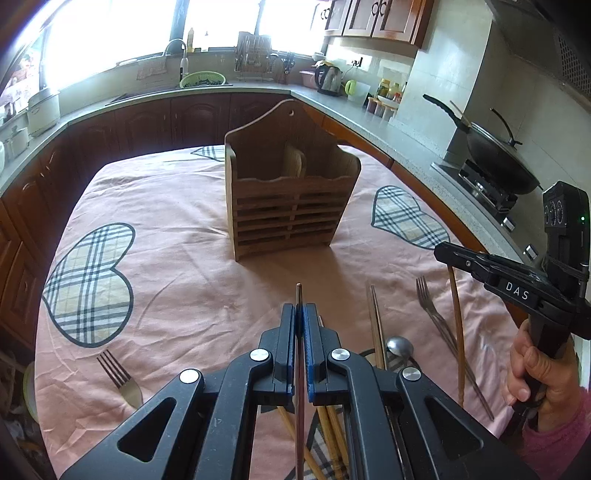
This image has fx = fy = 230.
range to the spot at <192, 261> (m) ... 0.268
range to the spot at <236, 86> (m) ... 1.033
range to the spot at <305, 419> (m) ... 0.175
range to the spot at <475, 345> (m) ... 0.250
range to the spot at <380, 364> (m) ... 0.222
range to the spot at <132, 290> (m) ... 0.218
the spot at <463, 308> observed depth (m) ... 0.294
